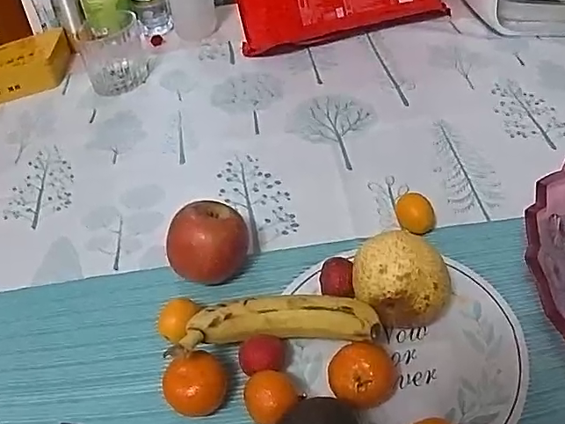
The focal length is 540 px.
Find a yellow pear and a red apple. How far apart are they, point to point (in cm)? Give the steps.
Yellow pear: at (402, 277), depth ~ 35.8 cm
Red apple: at (208, 242), depth ~ 40.3 cm
Difference across the image ~ 14.1 cm
Depth difference = 40.3 - 35.8 = 4.5 cm
Straight-line distance = sqrt(difference across the image**2 + depth difference**2) = sqrt(14.1**2 + 4.5**2) = 14.8 cm
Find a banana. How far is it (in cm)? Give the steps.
Position in the image: (290, 317)
Edges: (185, 325), (377, 315)
Apparent span = sqrt((377 - 185)**2 + (325 - 315)**2) = 192 px
Real span ~ 13.1 cm
Distance from the camera = focal length * real span / apparent span = 540 * 13.1 / 192 = 36.8 cm
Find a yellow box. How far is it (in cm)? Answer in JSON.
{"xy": [9, 73], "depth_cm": 61.6}
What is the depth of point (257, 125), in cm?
56.2
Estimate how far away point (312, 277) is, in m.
0.440
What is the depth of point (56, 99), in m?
0.628
